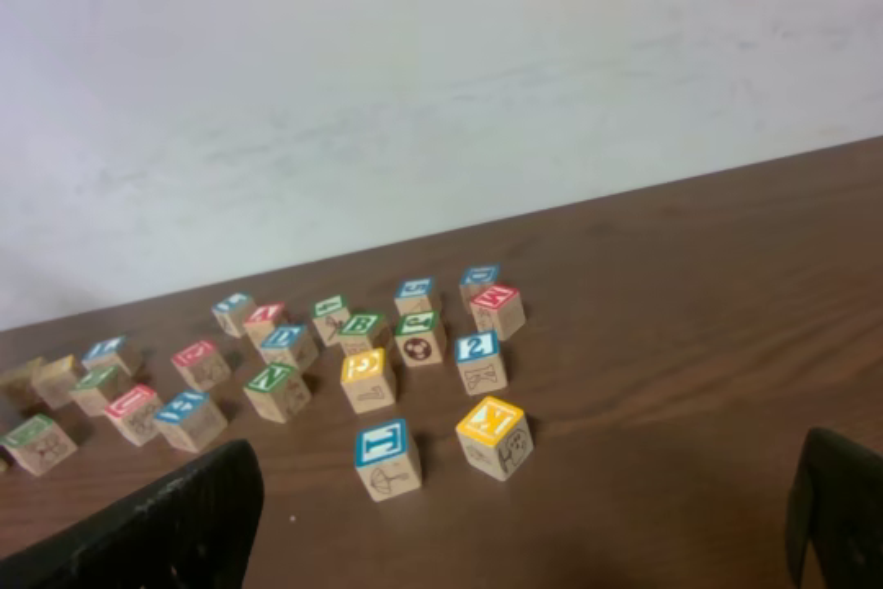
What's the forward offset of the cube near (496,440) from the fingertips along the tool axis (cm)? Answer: About 15.7 cm.
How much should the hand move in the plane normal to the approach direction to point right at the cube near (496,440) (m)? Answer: 0.013 m to the left and 0.122 m down.
